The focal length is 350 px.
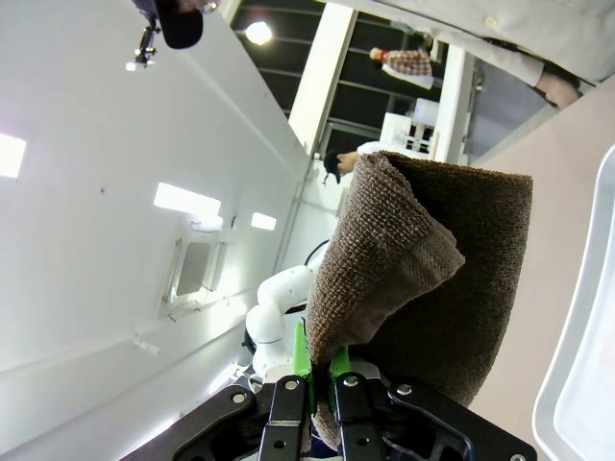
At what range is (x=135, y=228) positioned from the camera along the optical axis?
85.90 inches

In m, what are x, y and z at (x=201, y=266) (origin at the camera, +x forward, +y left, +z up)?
(3.205, 1.002, -0.277)

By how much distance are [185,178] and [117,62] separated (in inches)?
45.60

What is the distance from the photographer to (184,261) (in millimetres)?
2869

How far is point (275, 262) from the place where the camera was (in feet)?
17.927

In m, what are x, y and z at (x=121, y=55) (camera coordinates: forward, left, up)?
(1.567, 1.028, 1.005)

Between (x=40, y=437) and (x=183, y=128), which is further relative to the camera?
(x=183, y=128)

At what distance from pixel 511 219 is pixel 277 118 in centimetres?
415.3

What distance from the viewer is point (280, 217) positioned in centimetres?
509.6

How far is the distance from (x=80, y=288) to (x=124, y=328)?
0.607m

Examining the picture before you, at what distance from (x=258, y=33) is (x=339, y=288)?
5175mm

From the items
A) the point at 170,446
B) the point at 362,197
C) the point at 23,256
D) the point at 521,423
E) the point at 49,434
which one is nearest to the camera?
the point at 170,446

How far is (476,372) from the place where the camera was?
5.14 inches

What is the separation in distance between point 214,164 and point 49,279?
1783 mm

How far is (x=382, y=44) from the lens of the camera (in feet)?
16.922

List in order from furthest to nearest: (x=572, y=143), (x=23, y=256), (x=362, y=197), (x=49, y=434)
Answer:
(x=49, y=434) > (x=23, y=256) > (x=572, y=143) > (x=362, y=197)

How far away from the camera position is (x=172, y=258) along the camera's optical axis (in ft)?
8.850

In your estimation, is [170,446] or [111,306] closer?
[170,446]

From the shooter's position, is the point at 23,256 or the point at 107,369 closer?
the point at 23,256

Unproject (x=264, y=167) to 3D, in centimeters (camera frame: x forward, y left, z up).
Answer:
(406.6, 50.6, 81.8)

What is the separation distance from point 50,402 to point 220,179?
7.740 feet

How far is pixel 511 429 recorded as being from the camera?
0.393m

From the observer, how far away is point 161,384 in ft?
9.450
